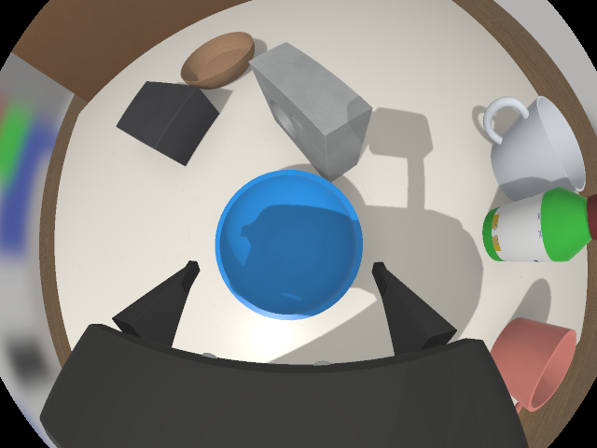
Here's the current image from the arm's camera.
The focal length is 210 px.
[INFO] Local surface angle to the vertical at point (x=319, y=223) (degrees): 57
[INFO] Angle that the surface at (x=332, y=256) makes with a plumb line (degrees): 51
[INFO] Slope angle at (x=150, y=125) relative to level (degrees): 0
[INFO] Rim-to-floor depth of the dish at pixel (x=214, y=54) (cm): 3
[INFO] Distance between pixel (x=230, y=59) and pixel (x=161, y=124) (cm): 16
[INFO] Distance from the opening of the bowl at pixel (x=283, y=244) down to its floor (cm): 3
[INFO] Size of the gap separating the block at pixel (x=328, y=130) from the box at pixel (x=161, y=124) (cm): 7
